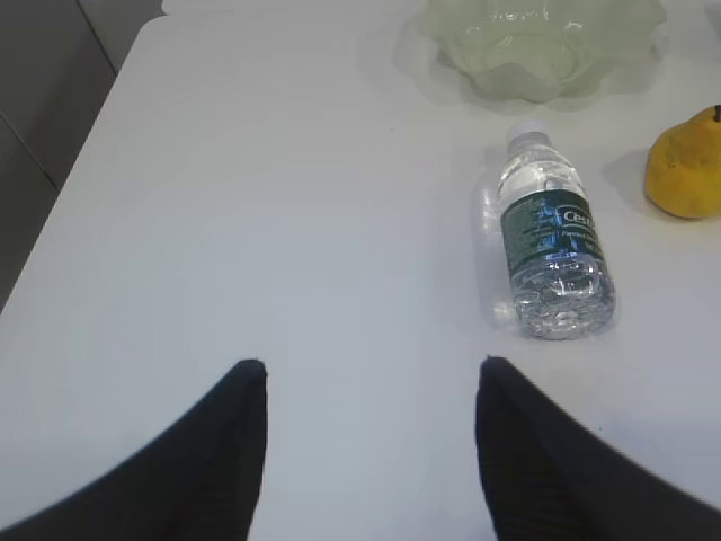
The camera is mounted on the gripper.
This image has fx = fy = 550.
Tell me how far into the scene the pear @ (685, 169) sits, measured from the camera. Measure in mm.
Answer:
382 millimetres
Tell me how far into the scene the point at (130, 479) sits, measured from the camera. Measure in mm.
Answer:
74 millimetres
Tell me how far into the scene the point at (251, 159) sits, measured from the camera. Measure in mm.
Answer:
494 millimetres
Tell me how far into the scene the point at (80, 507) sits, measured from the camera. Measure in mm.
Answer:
67 millimetres
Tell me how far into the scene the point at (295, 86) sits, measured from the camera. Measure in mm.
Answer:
556 millimetres
